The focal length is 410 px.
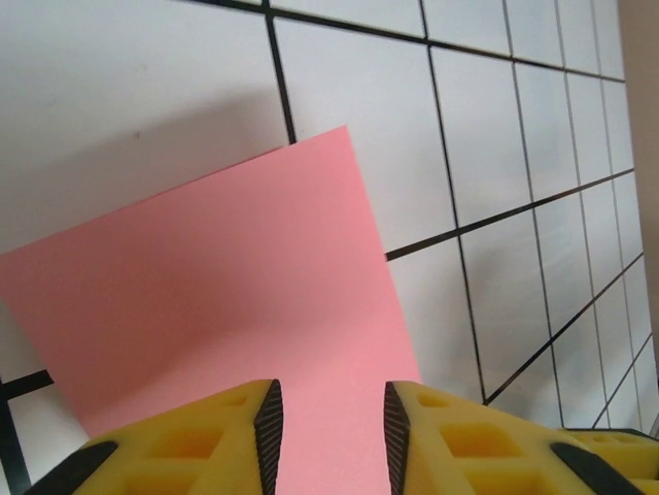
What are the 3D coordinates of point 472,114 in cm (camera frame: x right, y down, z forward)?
(8.4, -7.8, 23.5)

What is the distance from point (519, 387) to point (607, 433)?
2.46 inches

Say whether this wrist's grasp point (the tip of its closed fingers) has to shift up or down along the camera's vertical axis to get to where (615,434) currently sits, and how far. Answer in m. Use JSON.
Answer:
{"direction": "down", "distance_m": 0.055}

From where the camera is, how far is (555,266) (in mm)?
307

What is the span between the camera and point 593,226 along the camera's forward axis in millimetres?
368

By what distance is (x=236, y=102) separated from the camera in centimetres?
13.6

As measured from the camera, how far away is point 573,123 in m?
0.345

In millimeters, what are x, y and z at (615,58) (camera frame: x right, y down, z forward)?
(314, -209, 440)

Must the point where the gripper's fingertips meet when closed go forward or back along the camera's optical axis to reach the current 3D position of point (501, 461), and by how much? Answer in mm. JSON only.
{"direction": "back", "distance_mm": 36}

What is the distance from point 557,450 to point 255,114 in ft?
0.411

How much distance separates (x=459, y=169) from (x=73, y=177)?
0.605 feet

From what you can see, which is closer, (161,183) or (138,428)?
(138,428)

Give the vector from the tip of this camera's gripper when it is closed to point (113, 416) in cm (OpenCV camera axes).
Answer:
(-5.6, 0.8, 0.9)

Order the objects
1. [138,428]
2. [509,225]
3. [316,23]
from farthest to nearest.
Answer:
1. [509,225]
2. [316,23]
3. [138,428]

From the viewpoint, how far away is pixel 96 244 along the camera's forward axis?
97 mm

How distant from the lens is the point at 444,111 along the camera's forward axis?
0.217 metres

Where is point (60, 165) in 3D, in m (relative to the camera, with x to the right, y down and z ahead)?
(-0.068, -0.021, 0.102)

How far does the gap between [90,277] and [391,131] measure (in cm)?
13.9

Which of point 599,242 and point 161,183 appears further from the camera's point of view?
point 599,242

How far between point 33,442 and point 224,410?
0.058 meters

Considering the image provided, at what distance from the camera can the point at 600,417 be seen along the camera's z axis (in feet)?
1.182

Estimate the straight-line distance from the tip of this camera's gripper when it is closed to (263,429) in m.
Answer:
0.023

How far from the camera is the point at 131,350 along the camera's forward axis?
0.339 ft

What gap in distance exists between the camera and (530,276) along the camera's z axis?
0.911 feet

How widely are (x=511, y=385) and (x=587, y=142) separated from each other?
24.7cm

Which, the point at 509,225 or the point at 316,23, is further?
the point at 509,225

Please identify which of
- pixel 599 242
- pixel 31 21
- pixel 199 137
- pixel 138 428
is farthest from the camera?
pixel 599 242
